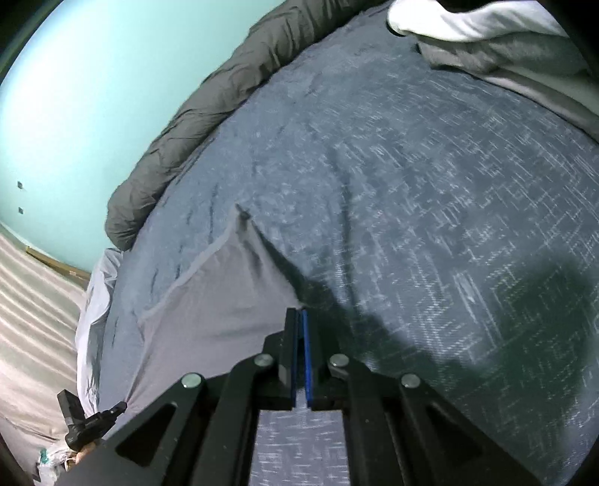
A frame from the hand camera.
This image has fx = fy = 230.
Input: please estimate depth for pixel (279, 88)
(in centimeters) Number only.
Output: 50.8
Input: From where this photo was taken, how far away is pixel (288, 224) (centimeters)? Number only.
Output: 23.6
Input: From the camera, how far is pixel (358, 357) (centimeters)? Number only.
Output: 13.5
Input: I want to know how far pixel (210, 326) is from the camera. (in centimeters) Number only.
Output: 25.0
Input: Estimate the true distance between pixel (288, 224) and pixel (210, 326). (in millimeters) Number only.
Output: 150
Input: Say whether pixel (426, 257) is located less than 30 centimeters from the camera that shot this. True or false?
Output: true
